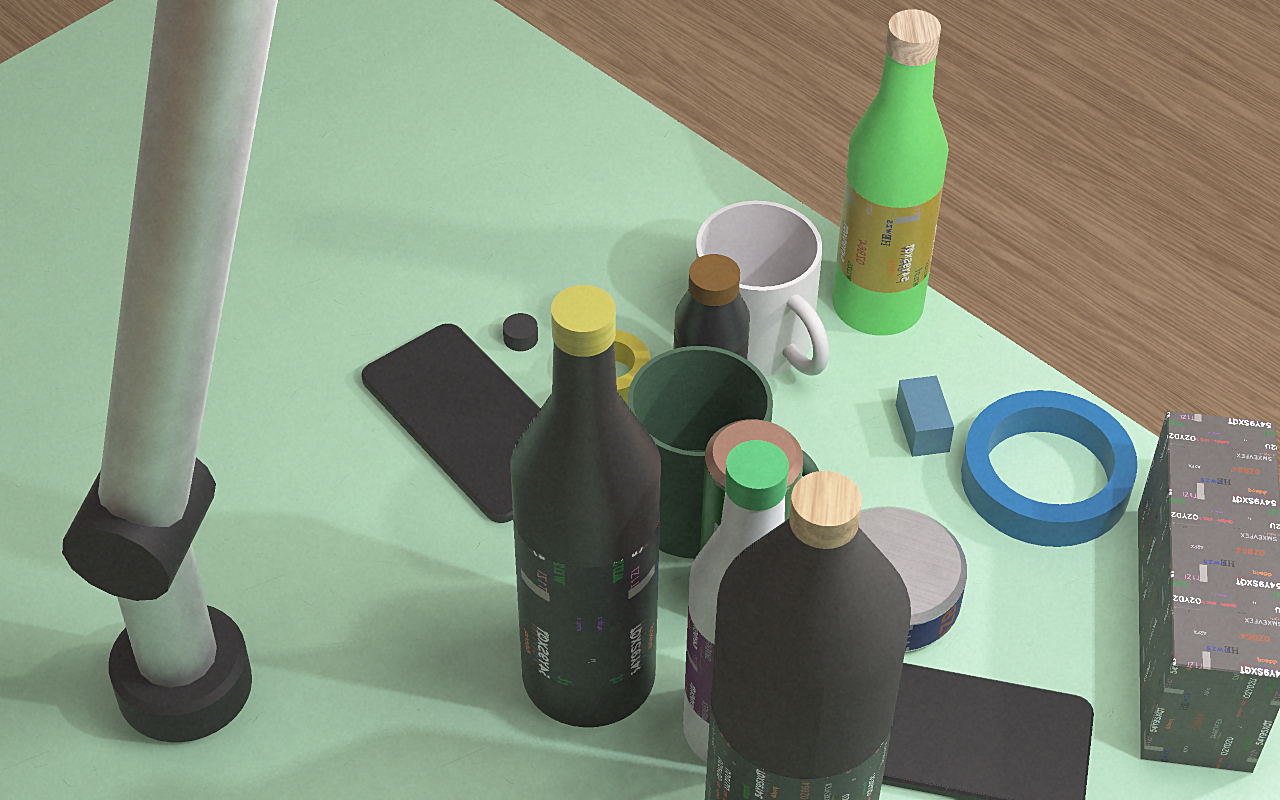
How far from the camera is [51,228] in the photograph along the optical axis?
1478mm

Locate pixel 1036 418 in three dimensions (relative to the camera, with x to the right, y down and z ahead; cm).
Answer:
(24.5, 1.1, 136.0)

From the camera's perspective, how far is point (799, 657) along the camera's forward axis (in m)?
0.965

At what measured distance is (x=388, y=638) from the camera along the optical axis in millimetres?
1264

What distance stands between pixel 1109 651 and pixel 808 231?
12.59 inches

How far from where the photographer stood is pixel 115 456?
41.41 inches

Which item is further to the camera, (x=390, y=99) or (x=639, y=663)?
(x=390, y=99)

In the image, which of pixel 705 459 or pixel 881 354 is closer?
pixel 705 459

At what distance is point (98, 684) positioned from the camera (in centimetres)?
124.2

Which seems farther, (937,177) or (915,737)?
(937,177)

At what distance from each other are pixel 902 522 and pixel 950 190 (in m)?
1.259

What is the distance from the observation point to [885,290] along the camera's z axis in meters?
1.389

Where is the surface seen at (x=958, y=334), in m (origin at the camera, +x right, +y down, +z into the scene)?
(0.206, -0.042, 1.423)

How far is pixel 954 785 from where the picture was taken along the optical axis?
1195mm

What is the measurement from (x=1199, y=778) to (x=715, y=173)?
54.2 centimetres

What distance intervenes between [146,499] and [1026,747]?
49.5cm

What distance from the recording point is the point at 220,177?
89.1 cm
